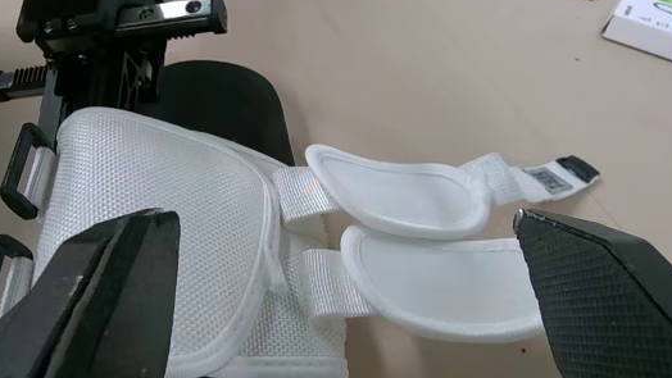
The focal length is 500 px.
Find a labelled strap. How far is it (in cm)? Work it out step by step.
Pixel: (328, 294)
Edge pixels: (334, 251), (338, 316)
Span in the image = sqrt((338 - 334)**2 + (316 - 251)**2) = 65 px
Physical span ~ 2.2 cm
Distance = focal length * physical span / span in the image = 500 * 2.2 / 65 = 16.9 cm
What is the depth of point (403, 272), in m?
0.171
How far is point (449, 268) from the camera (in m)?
0.176
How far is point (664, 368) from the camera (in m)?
0.061
